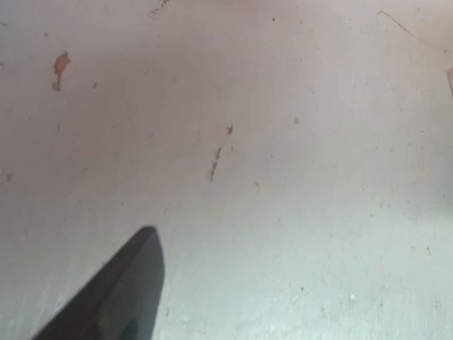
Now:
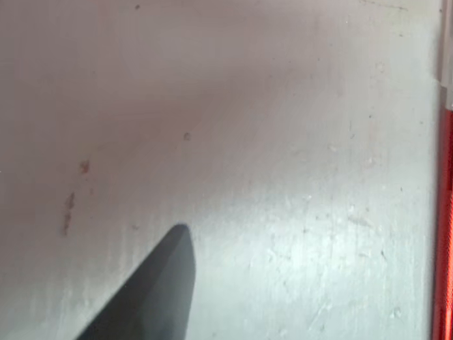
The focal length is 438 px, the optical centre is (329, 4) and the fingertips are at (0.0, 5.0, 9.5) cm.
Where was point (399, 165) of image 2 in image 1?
[442, 175]
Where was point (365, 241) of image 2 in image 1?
[416, 235]
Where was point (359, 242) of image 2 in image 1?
[411, 235]
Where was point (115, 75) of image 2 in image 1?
[254, 66]
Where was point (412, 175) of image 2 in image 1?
[451, 185]
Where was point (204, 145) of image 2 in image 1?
[307, 130]
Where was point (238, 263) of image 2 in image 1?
[323, 230]
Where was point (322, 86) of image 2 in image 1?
[389, 100]
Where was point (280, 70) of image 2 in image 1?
[361, 82]
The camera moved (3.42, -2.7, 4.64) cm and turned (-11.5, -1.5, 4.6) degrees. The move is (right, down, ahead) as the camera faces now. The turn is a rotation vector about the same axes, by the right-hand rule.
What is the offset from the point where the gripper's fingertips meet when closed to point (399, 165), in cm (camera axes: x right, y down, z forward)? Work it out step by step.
Match in image 1: (442, 175)
Lens distortion: small
With the camera's turn undone = (442, 175) rotated by (11.5, 1.5, -4.6) degrees = (457, 71)
Parallax in y = 71 - 165 = -94 px
Pixels from centre = 71 - 4 = 67 px
Depth = (focal length * move down - pixels from centre * move ahead) / parallax = (438 * (-2.7) - 67 * 4.64) / (-94) = (-1182.6 - 310.88) / (-94) = -1493.48 / (-94) = 15.9 cm
Right of the camera: about 2.6 cm
Down from the camera: about 5.5 cm
From the fingertips = (right, down, depth) - fingertips = (2.6, 5.5, 15.9) - (0.0, 5.0, 9.5) = (2.6, 0.5, 6.4) cm
Between the fingers? no
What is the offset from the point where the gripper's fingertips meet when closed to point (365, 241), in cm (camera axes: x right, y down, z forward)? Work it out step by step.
Match in image 1: (416, 235)
Lens distortion: small
With the camera's turn undone = (416, 235) rotated by (11.5, 1.5, -4.6) degrees = (434, 126)
Parallax in y = 126 - 241 = -115 px
Pixels from centre = 126 - 4 = 122 px
Depth = (focal length * move down - pixels from centre * move ahead) / parallax = (438 * (-2.7) - 122 * 4.64) / (-115) = (-1182.6 - 566.08) / (-115) = -1748.68 / (-115) = 15.2 cm
Right of the camera: about 1.3 cm
Down from the camera: about 7.7 cm
From the fingertips = (right, down, depth) - fingertips = (1.3, 7.7, 15.2) - (0.0, 5.0, 9.5) = (1.3, 2.7, 5.7) cm
Between the fingers? no
